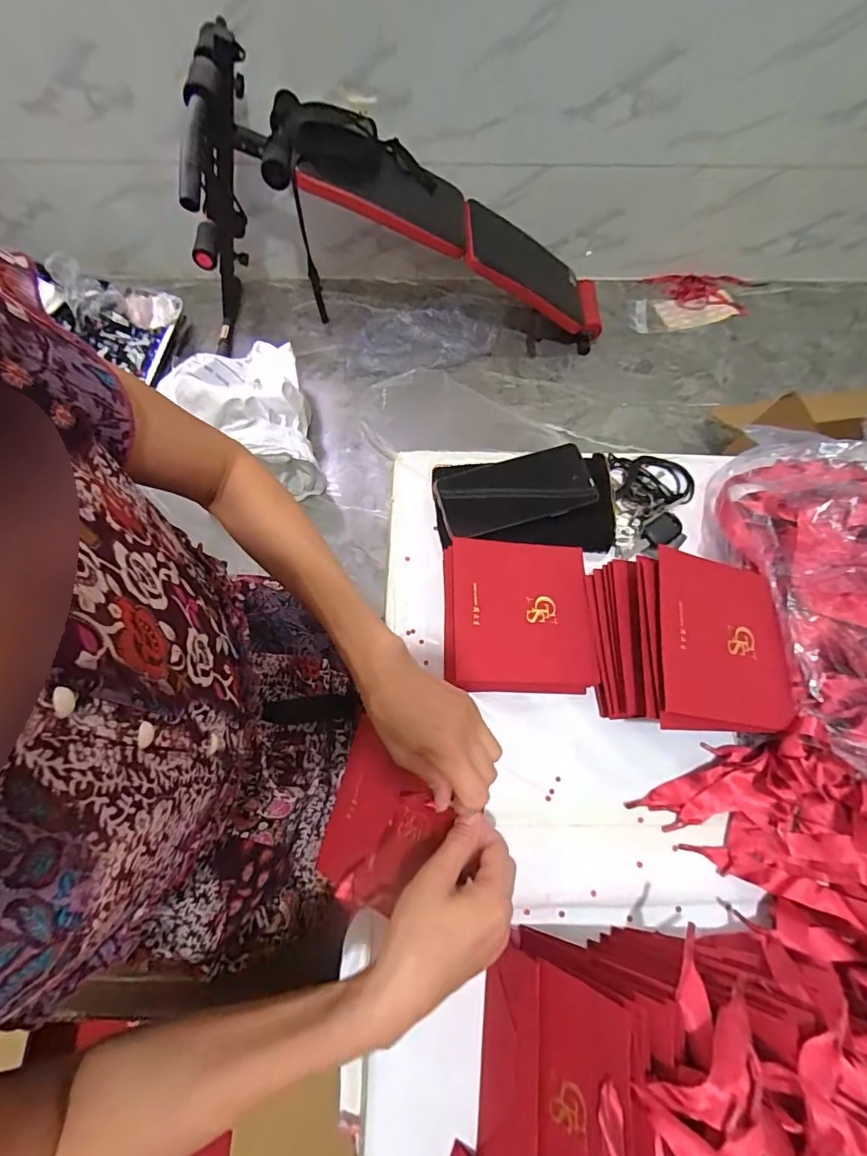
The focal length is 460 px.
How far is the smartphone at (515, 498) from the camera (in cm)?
50.1
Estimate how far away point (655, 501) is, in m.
0.505
